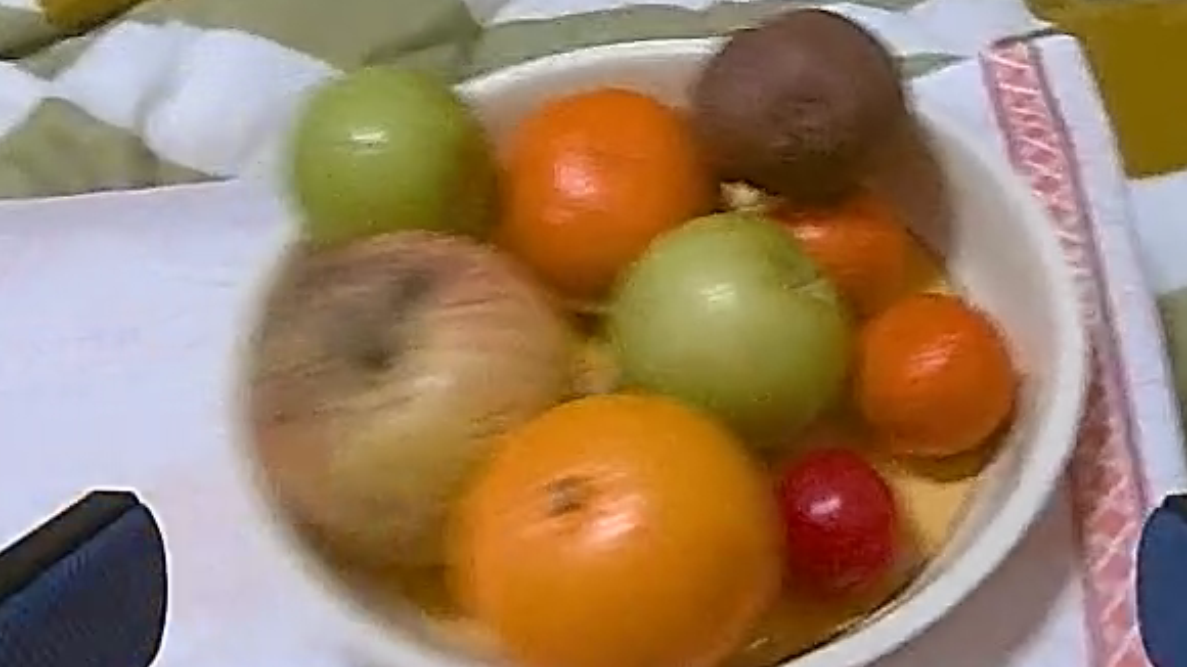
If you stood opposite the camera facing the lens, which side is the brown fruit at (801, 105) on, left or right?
Left
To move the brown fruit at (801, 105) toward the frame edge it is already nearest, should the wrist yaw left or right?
Left
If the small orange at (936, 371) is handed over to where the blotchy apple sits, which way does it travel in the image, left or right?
Left
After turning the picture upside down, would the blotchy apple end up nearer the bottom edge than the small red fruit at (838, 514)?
Yes
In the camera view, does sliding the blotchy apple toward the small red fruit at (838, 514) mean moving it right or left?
Right
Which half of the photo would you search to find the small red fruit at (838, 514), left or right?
Right
